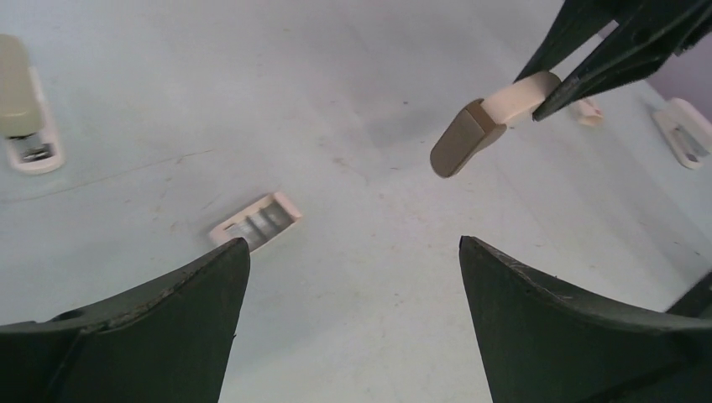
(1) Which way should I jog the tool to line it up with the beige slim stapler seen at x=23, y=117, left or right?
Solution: Pretty sure it's left.
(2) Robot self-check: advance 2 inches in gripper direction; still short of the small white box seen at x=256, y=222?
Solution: yes
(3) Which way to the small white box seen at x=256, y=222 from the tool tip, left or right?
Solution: Left, as far as I can tell.
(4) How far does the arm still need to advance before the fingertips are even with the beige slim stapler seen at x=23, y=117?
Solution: 0.103 metres in the pointing direction.
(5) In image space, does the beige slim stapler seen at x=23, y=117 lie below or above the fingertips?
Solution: In the photo, the beige slim stapler seen at x=23, y=117 is above the fingertips.
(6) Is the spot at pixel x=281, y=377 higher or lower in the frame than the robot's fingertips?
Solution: In the frame, the spot at pixel x=281, y=377 appears lower than the robot's fingertips.
